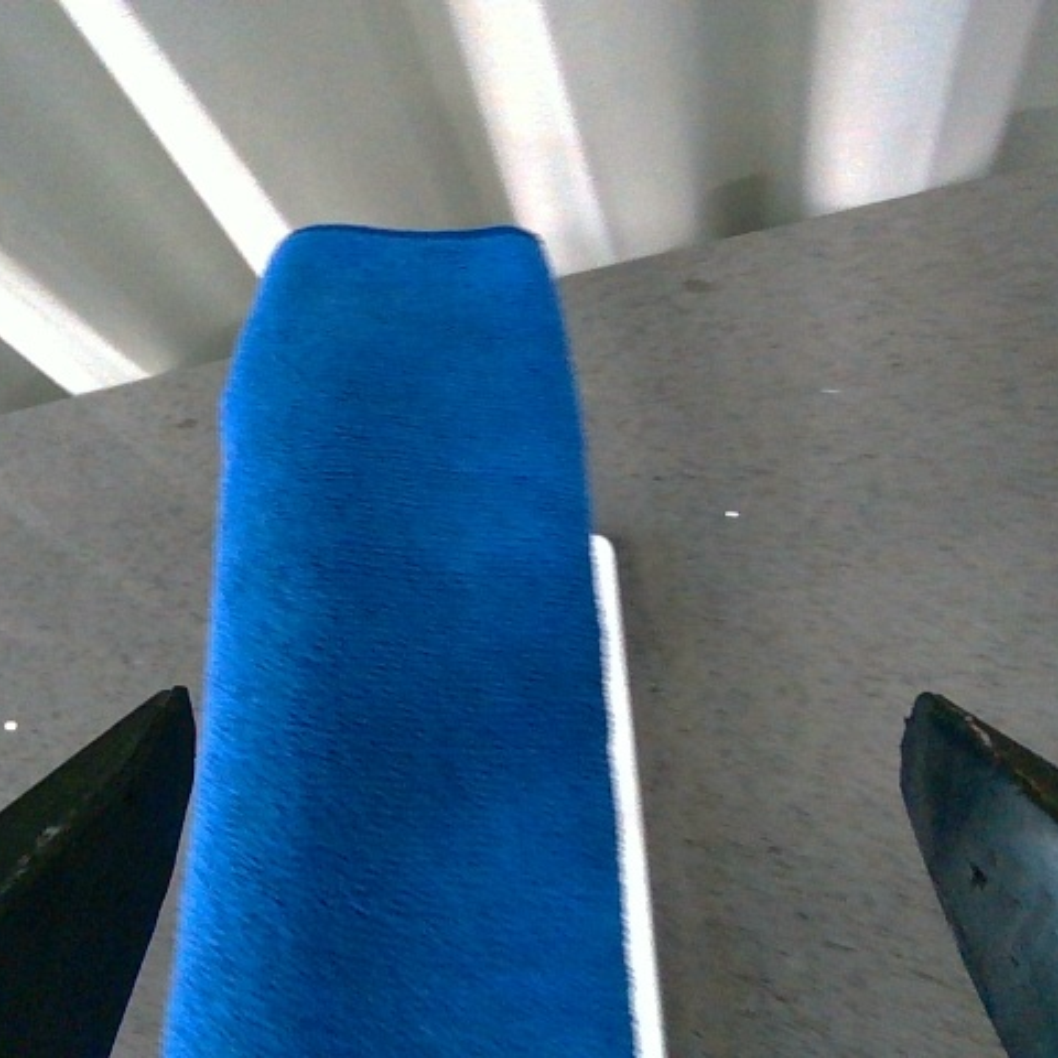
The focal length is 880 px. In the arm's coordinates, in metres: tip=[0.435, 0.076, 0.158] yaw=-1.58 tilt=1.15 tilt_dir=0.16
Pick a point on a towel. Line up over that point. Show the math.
Towel: at (402, 871)
Where the gripper would land: (722, 998)
Error right in the picture ≈ -0.054 m
Error up in the picture ≈ 0.009 m
Picture right, in the arm's axes = (cos(yaw), sin(yaw)) = (cos(-1.58), sin(-1.58)) = (-0.009, -1.000)
Picture up, in the arm's axes = (-sin(yaw), cos(yaw)) = (1.000, -0.009)
Move = error right × picture right + error up × picture up = -0.054 × (-0.009, -1.000) + 0.009 × (1.000, -0.009) = (0.009, 0.054) m
Goal = tip + move = (0.435, 0.076) + (0.009, 0.054) = (0.444, 0.130) m
Length of the move = √(0.009² + 0.054²) = 0.055 m
Already lined up (within 0.02 m)? 0.055 ≥ 0.02, so no
